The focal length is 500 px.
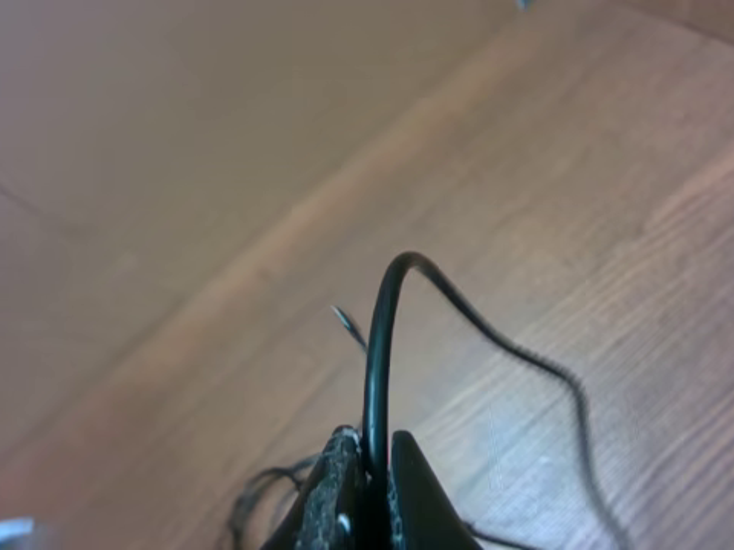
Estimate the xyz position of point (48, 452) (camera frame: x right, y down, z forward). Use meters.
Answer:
(-0.456, 0.255, 0.724)

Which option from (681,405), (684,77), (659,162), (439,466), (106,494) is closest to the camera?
(681,405)

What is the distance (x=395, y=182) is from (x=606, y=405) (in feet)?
1.265

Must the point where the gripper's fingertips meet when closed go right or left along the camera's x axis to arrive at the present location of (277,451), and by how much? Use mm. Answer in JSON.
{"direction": "left", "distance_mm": 106}

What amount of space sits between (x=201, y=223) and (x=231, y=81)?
194 mm

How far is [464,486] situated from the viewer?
47.8cm

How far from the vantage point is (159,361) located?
71.3cm

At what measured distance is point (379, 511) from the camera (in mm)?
77

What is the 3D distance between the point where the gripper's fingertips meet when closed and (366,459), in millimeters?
15

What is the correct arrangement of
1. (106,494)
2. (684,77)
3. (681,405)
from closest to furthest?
(681,405) < (684,77) < (106,494)

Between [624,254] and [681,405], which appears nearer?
[681,405]

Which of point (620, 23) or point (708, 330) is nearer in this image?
point (708, 330)

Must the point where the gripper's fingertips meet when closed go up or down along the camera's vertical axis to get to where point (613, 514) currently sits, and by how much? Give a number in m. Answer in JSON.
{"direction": "down", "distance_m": 0.173}

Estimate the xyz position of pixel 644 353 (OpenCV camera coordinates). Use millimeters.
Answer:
(266, 76, 464)

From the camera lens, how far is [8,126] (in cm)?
49.0

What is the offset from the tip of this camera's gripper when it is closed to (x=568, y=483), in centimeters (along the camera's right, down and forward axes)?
(18.0, 15.6, 34.9)

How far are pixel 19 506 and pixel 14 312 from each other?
0.965 feet

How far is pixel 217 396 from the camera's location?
0.645 metres

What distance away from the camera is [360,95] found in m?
0.684

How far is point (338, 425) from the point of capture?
560 mm

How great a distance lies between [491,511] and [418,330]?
0.661 ft

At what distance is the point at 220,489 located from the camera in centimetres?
58.4

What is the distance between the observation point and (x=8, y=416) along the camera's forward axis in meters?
0.698

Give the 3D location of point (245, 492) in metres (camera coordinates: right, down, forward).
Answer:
(-0.138, 0.249, 0.571)

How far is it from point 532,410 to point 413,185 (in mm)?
331

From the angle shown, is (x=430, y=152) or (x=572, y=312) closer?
(x=572, y=312)

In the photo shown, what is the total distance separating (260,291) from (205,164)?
18.4 centimetres
